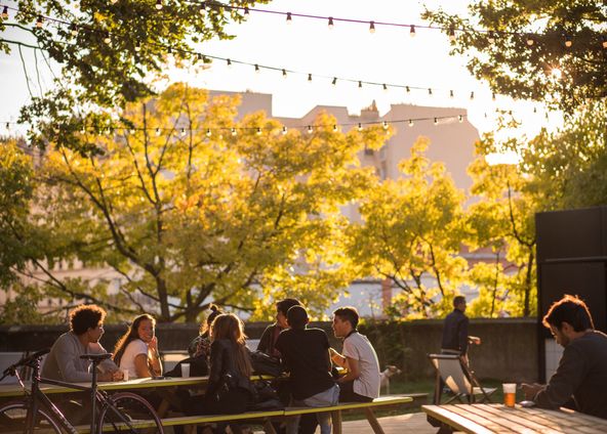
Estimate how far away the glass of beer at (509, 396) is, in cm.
814.1
